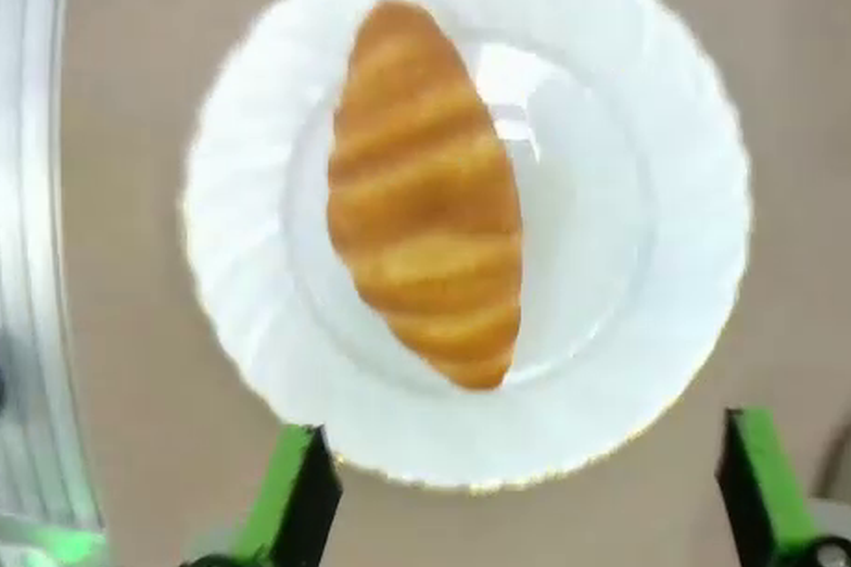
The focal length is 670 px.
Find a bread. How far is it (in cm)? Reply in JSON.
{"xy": [425, 219], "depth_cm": 21.5}
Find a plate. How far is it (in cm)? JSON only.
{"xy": [614, 117], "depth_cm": 24.7}
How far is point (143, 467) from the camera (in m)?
0.288
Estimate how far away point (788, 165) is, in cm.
26.3
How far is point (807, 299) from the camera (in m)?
0.279
